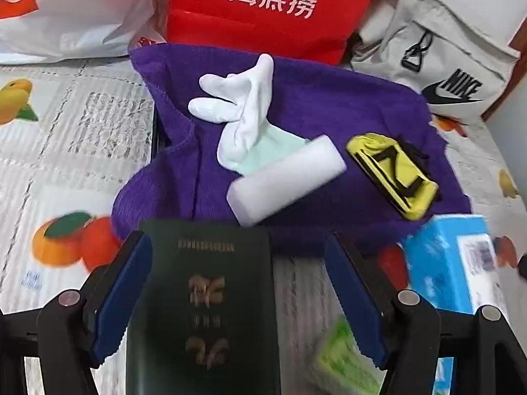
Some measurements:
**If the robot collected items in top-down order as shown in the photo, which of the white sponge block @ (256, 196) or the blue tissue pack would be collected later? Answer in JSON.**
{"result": "the blue tissue pack"}

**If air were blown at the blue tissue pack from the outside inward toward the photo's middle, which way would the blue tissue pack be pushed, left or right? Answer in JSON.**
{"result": "left"}

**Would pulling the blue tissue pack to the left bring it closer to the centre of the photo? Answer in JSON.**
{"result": "yes"}

